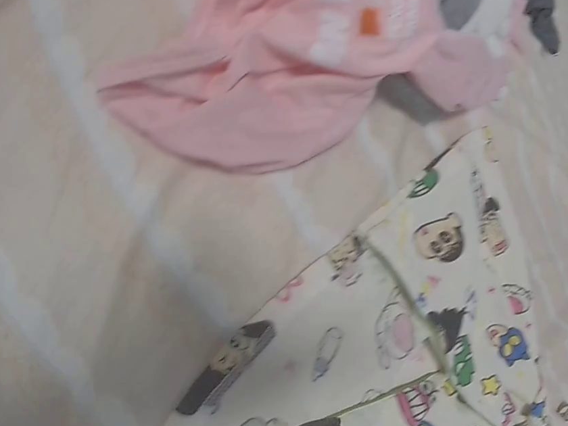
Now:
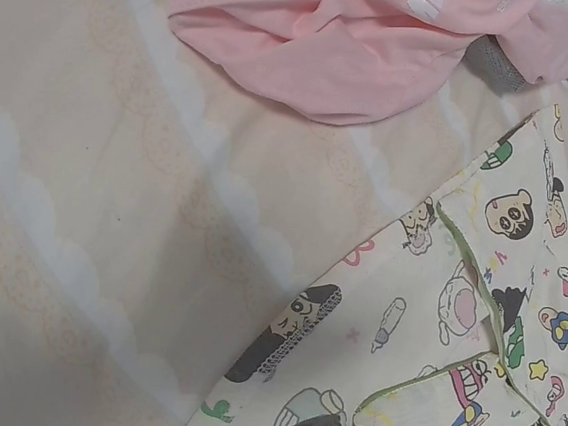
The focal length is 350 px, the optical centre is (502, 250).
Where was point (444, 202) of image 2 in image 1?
[372, 233]
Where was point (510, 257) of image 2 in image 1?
[444, 279]
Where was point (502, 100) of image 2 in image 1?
[427, 128]
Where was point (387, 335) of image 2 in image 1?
[326, 363]
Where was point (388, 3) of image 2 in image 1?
[293, 55]
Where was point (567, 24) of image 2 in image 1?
[479, 51]
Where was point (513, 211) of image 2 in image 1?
[444, 235]
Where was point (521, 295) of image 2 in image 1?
[460, 314]
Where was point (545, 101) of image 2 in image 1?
[472, 124]
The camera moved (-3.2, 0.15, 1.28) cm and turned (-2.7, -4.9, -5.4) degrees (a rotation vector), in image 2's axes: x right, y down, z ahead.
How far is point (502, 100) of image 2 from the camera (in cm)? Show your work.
Same point in image 1: (427, 128)
Lens distortion: too large to triangulate
Estimated depth ≈ 29.2 cm
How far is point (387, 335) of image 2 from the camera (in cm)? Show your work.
Same point in image 1: (326, 363)
Lens distortion: too large to triangulate
Estimated depth ≈ 20.2 cm
